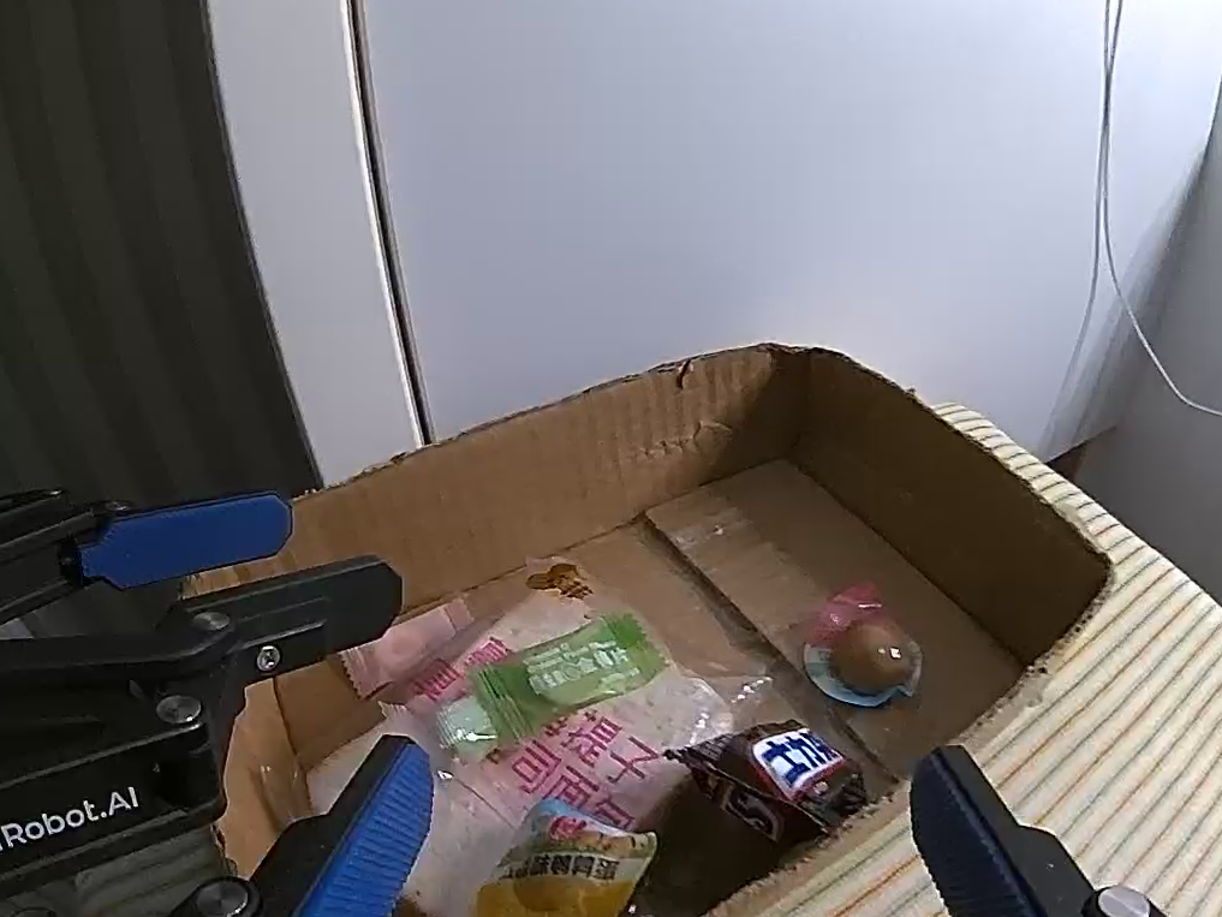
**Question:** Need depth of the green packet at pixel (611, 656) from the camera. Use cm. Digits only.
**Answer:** 19.3

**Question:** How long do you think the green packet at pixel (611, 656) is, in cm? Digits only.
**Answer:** 6.0

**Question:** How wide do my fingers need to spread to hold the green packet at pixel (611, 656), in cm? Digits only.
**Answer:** 2.0

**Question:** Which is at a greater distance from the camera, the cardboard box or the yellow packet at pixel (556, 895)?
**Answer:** cardboard box

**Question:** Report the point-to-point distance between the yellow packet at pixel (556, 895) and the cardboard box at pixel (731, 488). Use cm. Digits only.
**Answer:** 20.8

